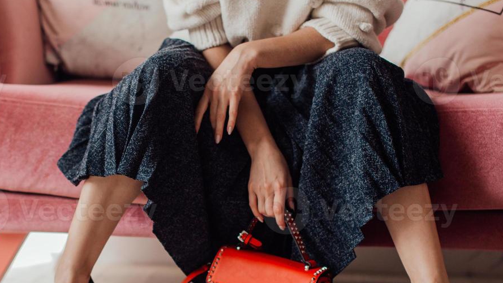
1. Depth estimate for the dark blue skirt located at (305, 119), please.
196.2 centimetres
